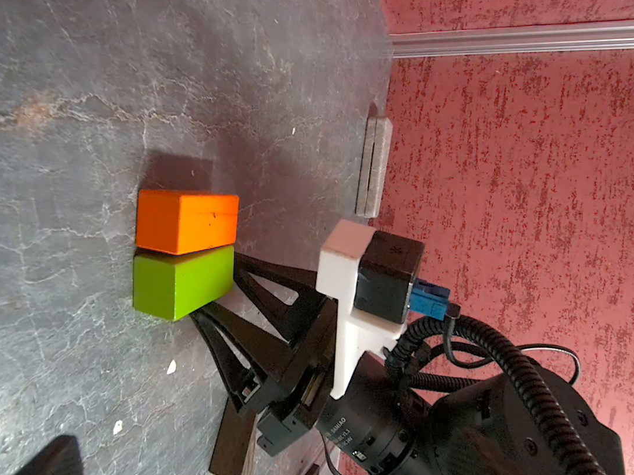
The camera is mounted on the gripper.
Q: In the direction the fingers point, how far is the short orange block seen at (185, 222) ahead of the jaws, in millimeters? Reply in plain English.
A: Moving straight along its axis, the tool tip reaches the level of the short orange block seen at (185, 222) after 123 millimeters.
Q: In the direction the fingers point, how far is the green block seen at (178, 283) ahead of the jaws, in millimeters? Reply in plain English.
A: Moving straight along its axis, the tool tip reaches the level of the green block seen at (178, 283) after 111 millimeters.
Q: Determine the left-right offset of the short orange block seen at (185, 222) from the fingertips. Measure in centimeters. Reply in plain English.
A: I need to move sideways to line up with the short orange block seen at (185, 222), and the move is 4.2 centimeters left.
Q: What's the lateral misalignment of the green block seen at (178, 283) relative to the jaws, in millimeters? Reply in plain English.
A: The lateral move that lines the hand up with the green block seen at (178, 283) is 46 millimeters left.
